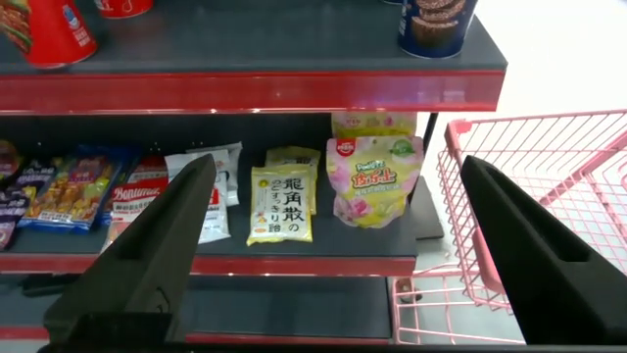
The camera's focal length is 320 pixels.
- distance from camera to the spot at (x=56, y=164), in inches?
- 31.5 in.
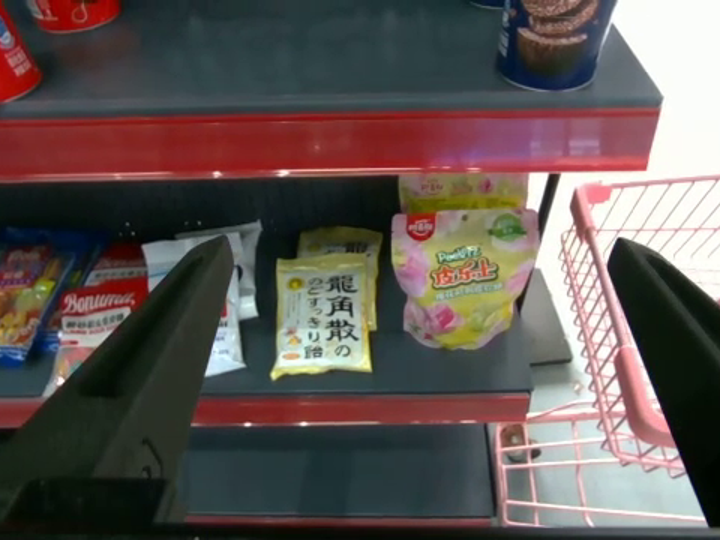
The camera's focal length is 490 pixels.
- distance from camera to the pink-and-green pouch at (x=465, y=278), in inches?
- 23.4 in.
